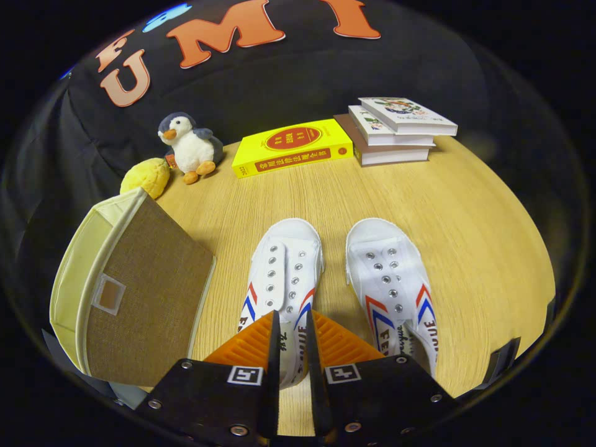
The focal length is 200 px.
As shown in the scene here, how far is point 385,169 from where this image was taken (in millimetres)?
364

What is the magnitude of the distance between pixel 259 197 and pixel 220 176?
0.575ft

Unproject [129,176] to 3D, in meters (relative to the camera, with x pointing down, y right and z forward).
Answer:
(-0.161, -0.470, 0.412)

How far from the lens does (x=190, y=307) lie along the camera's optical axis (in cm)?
21.9

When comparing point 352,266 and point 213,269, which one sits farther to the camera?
point 213,269

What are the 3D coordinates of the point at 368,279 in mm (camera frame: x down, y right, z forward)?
(62, 70, 186)

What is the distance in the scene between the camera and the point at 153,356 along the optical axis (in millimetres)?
131

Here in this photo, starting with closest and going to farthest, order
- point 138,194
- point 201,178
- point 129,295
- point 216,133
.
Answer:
point 129,295
point 138,194
point 201,178
point 216,133

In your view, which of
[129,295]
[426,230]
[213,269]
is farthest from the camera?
[213,269]

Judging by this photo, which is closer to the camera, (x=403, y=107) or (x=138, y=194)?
(x=138, y=194)

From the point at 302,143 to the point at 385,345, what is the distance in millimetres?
434

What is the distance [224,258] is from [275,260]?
4.59 inches

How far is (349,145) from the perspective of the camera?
388mm

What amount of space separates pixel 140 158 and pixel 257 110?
64.0cm

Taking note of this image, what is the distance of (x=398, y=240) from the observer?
0.686 feet

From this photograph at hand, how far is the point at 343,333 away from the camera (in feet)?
0.338

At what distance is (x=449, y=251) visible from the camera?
21.8 cm

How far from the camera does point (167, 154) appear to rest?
459mm

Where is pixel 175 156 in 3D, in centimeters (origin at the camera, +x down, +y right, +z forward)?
(-21.1, -32.3, 44.5)

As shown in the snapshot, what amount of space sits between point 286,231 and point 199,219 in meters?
0.221

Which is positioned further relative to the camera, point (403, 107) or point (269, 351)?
point (403, 107)

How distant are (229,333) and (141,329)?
11.0 centimetres

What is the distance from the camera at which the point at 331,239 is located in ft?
0.905
